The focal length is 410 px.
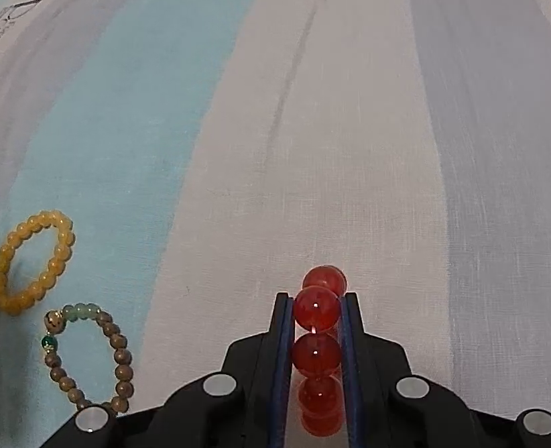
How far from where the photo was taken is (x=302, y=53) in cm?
29.0

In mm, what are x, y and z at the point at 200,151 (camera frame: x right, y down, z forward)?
(-47, -44, 250)

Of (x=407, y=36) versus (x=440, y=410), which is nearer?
(x=440, y=410)

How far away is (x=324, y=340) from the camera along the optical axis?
108 millimetres

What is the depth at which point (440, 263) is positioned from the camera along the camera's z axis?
0.196m

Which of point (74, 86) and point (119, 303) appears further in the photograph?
point (74, 86)

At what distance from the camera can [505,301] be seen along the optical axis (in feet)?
0.594

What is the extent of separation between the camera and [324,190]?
22.5 cm

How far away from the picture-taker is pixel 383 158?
23.1 centimetres

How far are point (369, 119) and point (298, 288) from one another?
11.8 cm

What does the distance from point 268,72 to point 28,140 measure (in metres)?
0.197

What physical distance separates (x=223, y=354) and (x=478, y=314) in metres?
0.124

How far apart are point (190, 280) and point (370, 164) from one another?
118mm

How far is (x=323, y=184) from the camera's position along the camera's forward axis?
22.6 centimetres

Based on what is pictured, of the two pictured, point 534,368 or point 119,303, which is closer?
point 534,368

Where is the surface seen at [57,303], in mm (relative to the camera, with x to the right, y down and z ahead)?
(-126, 46, 211)

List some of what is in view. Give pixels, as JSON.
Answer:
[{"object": "red bead bracelet", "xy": [320, 305]}]

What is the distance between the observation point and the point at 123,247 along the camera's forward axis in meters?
0.222
